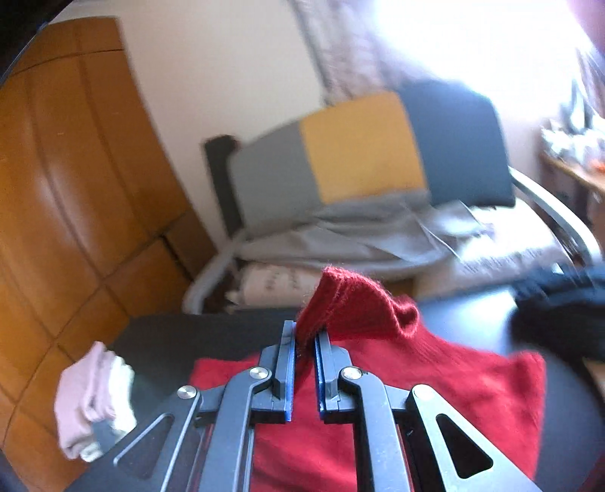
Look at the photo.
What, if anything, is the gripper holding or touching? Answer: It is pinching a raised fold of red knitted fabric.
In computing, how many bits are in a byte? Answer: Eight bits
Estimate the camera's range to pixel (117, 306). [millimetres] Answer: 846 millimetres
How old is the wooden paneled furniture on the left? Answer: I can't tell its age from the photo.
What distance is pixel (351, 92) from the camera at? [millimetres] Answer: 717 millimetres
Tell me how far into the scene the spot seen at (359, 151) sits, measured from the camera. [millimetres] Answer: 694 millimetres
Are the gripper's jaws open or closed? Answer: Nearly closed, with fabric between them
